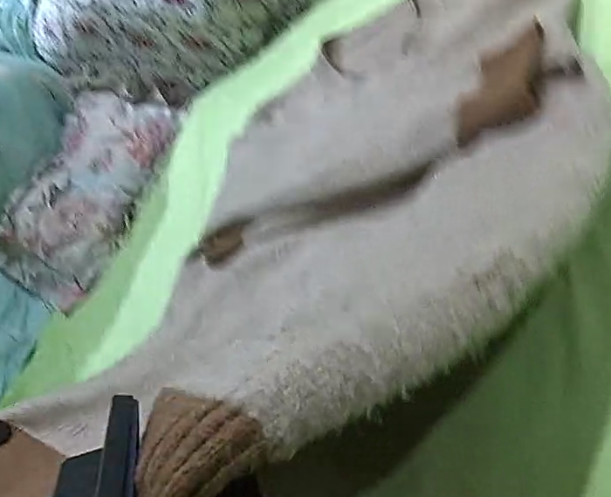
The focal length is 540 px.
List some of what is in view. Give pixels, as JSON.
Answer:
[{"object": "sweater", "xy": [408, 256]}]

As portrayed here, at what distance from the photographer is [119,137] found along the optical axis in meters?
0.877

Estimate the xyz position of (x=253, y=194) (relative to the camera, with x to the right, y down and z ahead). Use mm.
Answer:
(-48, -51, 507)

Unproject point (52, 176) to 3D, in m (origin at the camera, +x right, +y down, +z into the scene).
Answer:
(-0.439, -0.133, 0.867)

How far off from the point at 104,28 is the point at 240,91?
0.301 m

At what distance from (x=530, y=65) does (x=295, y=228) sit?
23.2cm

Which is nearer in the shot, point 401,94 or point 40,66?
point 401,94

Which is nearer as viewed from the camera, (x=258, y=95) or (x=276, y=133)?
(x=276, y=133)

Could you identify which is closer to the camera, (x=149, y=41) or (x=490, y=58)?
(x=490, y=58)

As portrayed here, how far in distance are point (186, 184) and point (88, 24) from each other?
0.374m

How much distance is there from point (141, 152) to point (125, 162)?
3.3 centimetres

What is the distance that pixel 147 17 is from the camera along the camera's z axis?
0.786 m

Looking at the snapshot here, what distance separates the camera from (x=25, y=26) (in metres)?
0.940

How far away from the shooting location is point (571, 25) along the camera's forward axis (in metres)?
0.297

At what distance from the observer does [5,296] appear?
802mm

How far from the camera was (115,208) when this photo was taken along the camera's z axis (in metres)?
0.855

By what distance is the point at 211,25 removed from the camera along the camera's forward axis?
76.7 centimetres

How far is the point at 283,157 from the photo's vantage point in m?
0.521
